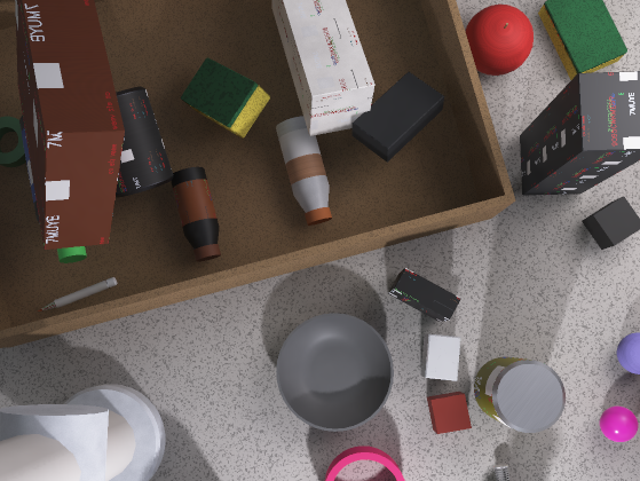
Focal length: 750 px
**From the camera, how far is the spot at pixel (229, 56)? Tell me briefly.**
About 927mm from the camera.

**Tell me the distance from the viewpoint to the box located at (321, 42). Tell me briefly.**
Somewhere near 810mm.

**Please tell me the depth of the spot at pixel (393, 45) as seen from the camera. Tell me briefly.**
Around 925mm.

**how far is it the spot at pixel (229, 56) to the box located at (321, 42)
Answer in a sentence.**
That's roughly 164mm.

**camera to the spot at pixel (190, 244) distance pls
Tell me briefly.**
Somewhere near 877mm.

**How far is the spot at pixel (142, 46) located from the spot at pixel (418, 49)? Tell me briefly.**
Best guess: 340mm.

